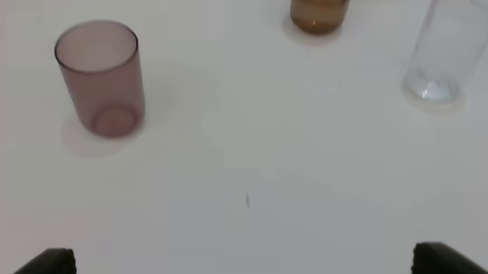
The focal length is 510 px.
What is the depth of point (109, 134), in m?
0.475
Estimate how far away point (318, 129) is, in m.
0.490
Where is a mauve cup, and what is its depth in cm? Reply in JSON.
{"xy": [101, 78], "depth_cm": 40.8}
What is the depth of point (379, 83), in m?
0.534
